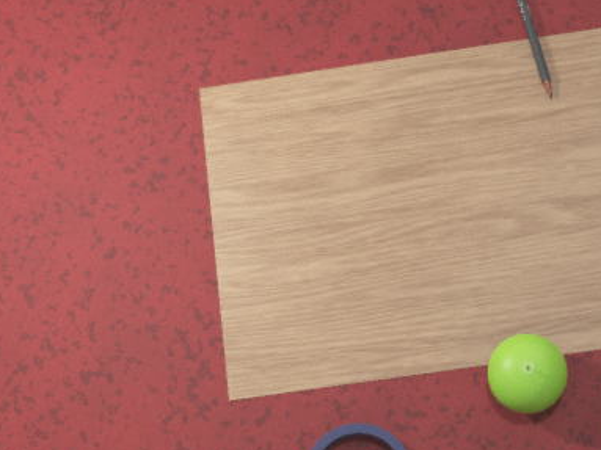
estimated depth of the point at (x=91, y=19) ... 112.1cm.
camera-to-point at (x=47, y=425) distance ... 102.7cm.
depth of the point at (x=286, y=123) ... 106.2cm.
